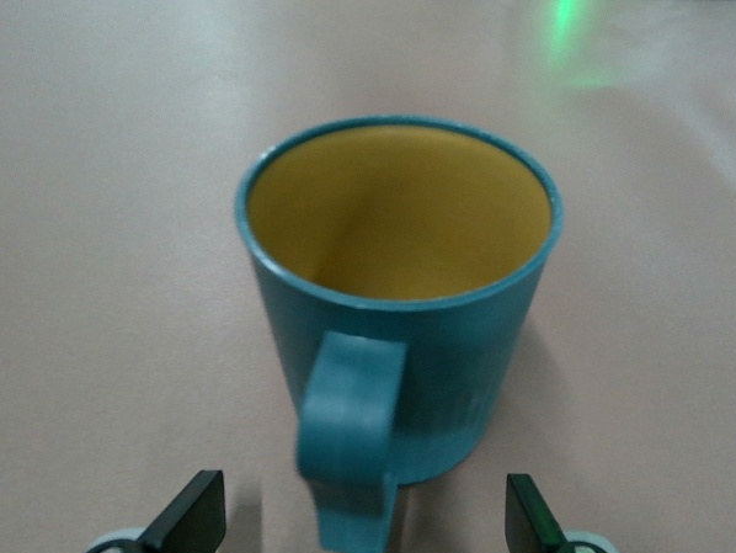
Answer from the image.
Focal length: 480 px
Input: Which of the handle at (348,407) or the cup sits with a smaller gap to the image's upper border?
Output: the cup
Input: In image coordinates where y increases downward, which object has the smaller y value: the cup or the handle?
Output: the cup
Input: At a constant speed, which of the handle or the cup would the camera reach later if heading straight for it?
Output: the cup
